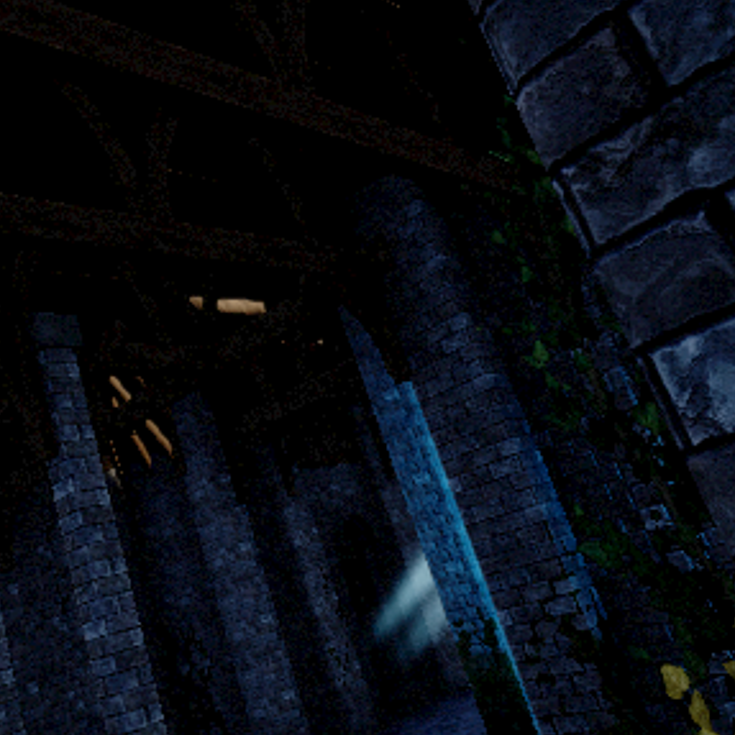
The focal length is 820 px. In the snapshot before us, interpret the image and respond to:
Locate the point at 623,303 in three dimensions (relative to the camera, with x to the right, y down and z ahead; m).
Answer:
(0.46, -0.12, 1.65)

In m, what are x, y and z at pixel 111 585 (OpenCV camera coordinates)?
(-2.93, 2.46, 8.96)

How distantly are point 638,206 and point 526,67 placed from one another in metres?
0.38

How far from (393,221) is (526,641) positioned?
513 cm

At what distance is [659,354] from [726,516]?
0.30 m

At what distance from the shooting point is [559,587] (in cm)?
934

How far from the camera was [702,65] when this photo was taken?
154 cm

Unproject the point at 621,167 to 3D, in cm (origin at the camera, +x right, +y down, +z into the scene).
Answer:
(45, -37, 162)

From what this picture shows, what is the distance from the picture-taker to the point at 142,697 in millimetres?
8734

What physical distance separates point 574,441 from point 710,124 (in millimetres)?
8476

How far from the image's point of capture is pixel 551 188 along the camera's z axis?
1.90 meters

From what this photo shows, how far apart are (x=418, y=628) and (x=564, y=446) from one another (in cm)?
1239

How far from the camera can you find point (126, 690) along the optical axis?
8625 millimetres

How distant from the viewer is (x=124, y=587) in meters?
9.09

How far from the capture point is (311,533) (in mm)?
18778

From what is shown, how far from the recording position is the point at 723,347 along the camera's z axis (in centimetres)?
153

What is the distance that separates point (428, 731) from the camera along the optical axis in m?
17.0
